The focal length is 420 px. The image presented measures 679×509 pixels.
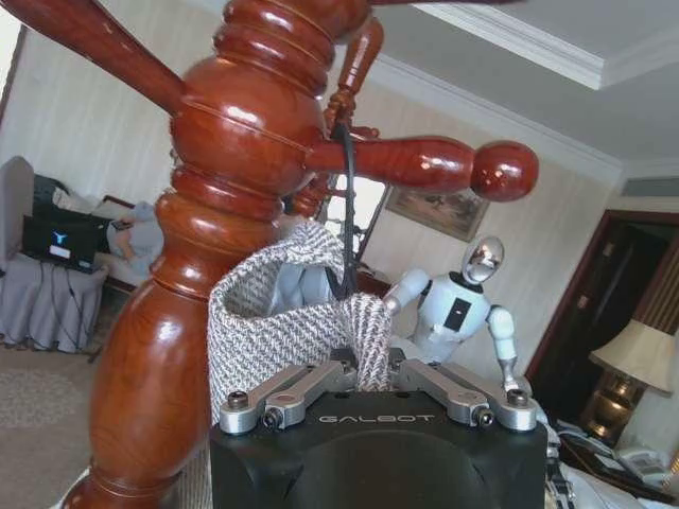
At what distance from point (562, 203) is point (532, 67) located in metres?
1.467

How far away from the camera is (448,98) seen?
3.418m

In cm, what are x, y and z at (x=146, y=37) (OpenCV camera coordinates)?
(-152.2, -173.8, 323.4)

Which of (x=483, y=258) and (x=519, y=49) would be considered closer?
(x=483, y=258)

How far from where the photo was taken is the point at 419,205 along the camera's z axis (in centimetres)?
352.7

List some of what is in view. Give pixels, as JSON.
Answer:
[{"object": "thin black clothes hanger", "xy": [348, 202]}]

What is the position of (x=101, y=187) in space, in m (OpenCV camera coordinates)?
(-1.987, -0.602, 3.428)

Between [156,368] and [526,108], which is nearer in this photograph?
[156,368]

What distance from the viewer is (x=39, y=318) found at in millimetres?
2189

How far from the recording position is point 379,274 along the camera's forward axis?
3.508 m

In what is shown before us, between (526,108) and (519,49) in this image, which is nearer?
(519,49)

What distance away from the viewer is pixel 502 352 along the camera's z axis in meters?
1.851

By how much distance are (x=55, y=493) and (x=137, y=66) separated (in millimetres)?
1811

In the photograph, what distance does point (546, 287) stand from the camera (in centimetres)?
369.6

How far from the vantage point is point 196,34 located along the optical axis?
326.7 cm

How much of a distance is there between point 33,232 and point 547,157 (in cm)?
369.1

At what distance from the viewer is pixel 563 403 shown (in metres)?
3.597

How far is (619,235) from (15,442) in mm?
4147
